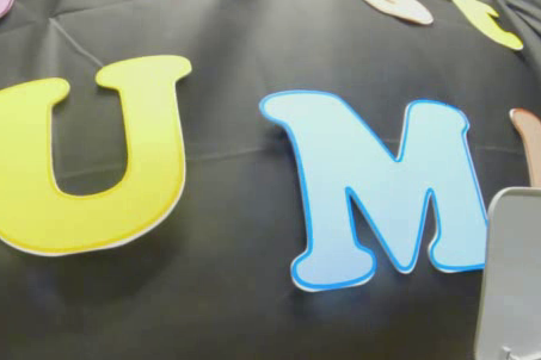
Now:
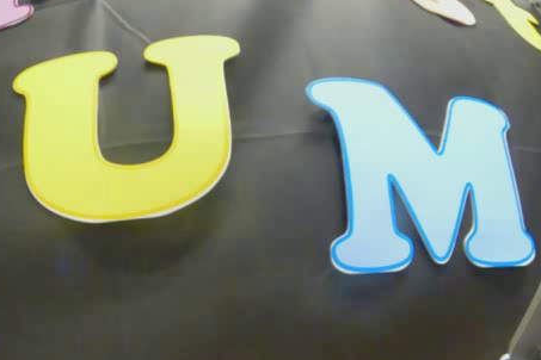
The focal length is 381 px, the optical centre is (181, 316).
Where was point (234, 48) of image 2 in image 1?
[186, 67]
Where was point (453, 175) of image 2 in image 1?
[413, 182]
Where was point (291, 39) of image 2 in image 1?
[245, 53]
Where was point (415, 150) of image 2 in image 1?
[372, 160]
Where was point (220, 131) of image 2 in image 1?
[173, 155]
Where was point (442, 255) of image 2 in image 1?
[406, 265]
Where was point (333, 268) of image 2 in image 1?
[296, 287]
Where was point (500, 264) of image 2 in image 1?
[467, 267]
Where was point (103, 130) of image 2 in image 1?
[58, 160]
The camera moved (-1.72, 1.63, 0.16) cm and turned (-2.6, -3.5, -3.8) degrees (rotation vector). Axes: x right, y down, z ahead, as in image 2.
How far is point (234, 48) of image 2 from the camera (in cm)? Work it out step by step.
Match in image 1: (186, 67)
Lens distortion: too large to triangulate
Estimated depth ≈ 43.5 cm
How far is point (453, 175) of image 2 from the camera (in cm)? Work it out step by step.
Match in image 1: (413, 182)
Lens distortion: too large to triangulate
Estimated depth ≈ 43.0 cm
